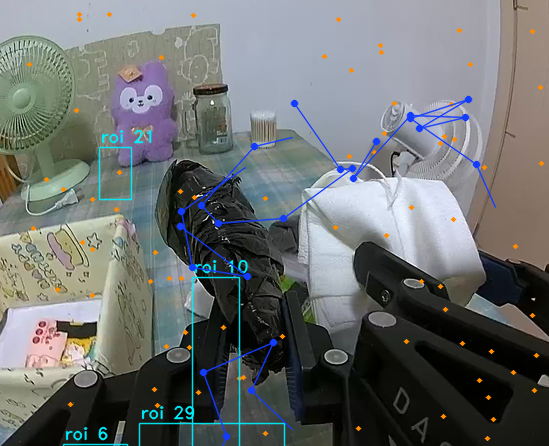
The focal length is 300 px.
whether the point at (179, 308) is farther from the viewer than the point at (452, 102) no
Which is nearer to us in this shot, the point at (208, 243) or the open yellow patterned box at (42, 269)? the point at (208, 243)
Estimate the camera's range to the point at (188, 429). approx. 17.5 centimetres
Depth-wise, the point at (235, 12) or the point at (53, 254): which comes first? the point at (53, 254)
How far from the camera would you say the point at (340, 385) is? approx. 6.7 centimetres
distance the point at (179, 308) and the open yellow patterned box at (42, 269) approx. 14.2 centimetres
